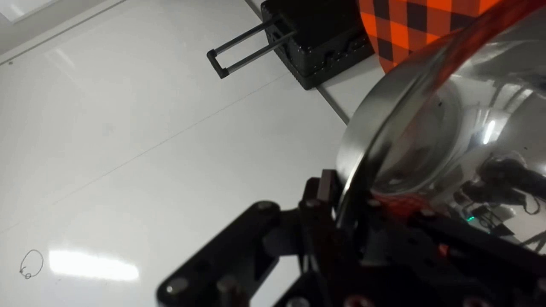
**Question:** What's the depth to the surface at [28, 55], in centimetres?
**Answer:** Around 191.6cm.

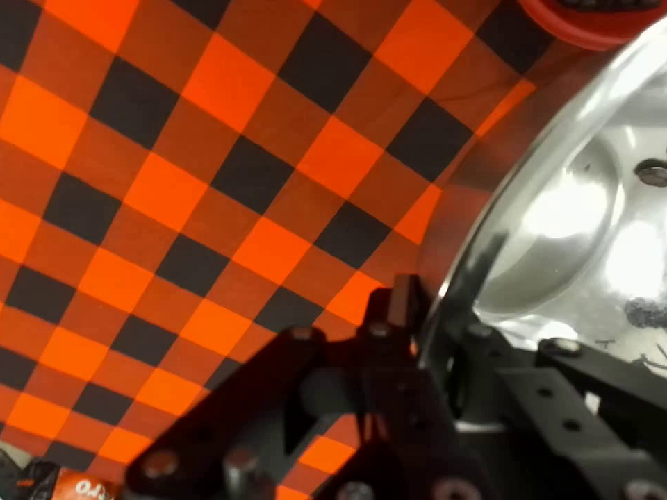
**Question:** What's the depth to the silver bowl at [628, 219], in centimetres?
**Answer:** Around 20.9cm.

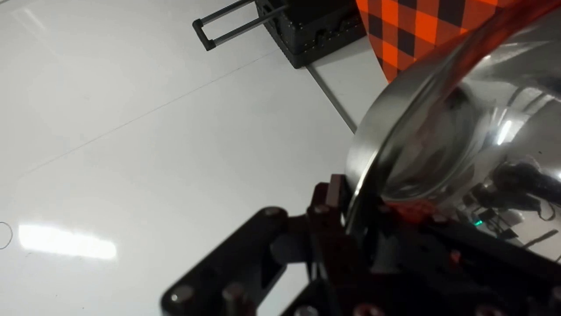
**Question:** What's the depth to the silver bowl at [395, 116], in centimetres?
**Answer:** Around 12.3cm.

